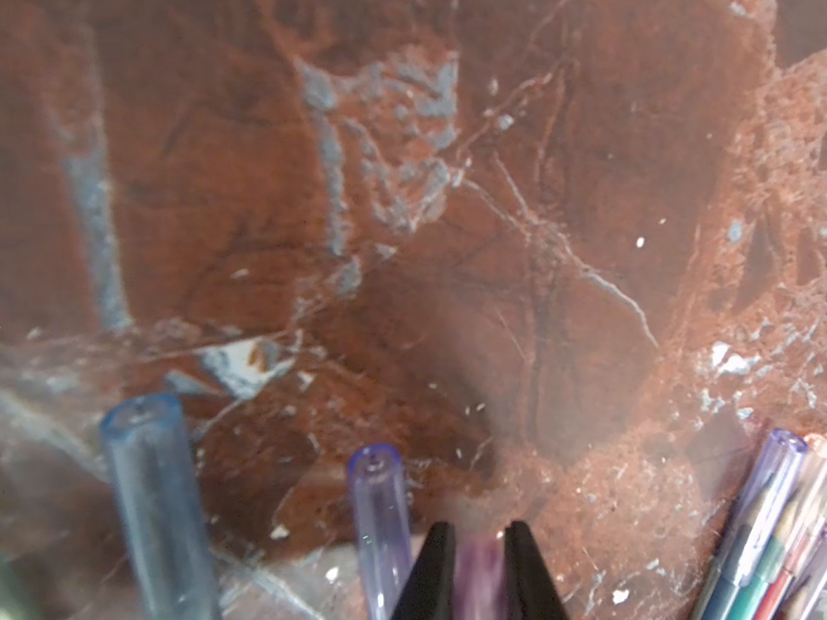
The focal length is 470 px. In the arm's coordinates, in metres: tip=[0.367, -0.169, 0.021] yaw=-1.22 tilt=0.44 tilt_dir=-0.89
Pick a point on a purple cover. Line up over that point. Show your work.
Purple cover: pixel (480, 594)
Going straight down, the gripper lands at: (462, 513)
Error right in the image ≈ 0.002 m
Error up in the image ≈ -0.016 m
Image right, in the arm's axes = (cos(yaw), sin(yaw)) = (cos(-1.22), sin(-1.22)) = (0.344, -0.939)
Image up, in the arm's axes = (-sin(yaw), cos(yaw)) = (0.939, 0.344)
Move = error right · image right + error up · image up = 0.002 · (0.344, -0.939) + (-0.016) · (0.939, 0.344) = (-0.014, -0.007) m
New position = tip + move = (0.367, -0.169) + (-0.014, -0.007) = (0.353, -0.176) m
Length of the move = √((-0.014)² + (-0.007)²) = 0.016 m
Lined up already (within 0.02 m)? 0.016 < 0.02, so yes
